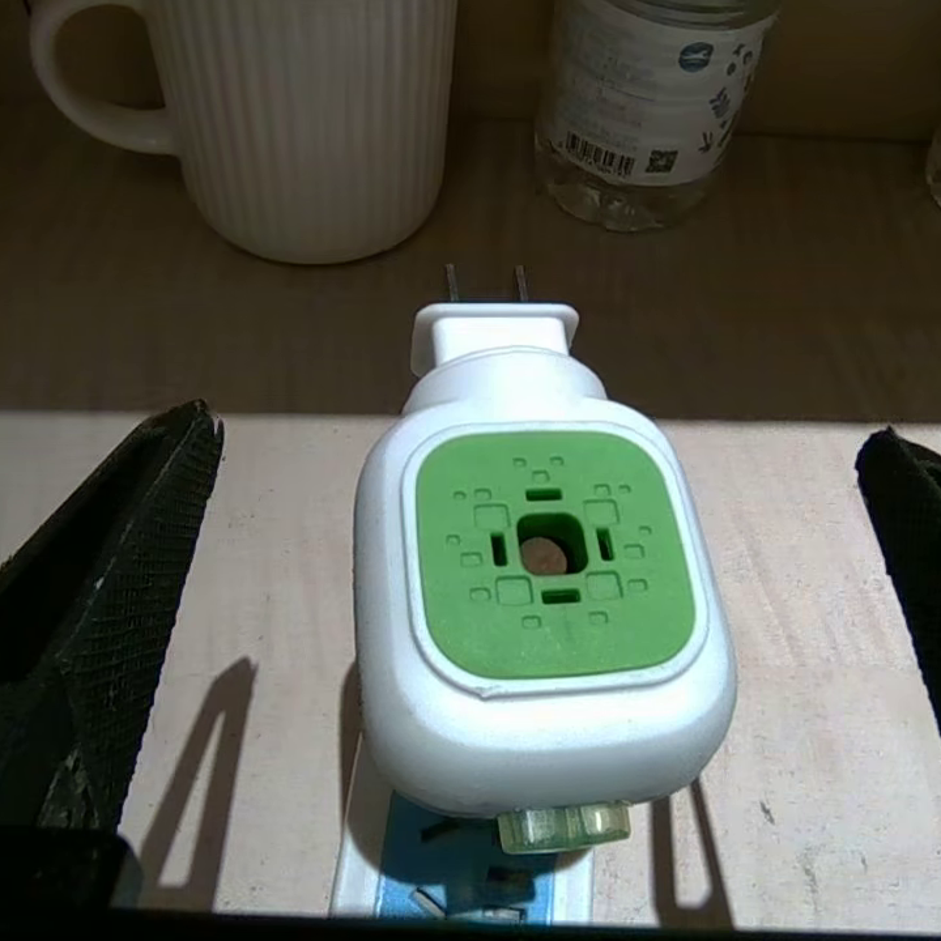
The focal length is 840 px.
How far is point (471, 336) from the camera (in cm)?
14.4
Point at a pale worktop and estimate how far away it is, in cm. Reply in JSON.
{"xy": [834, 663], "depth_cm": 23.2}
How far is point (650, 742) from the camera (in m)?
0.106
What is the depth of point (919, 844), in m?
0.208
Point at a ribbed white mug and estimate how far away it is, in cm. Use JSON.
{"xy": [313, 118], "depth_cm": 25.1}
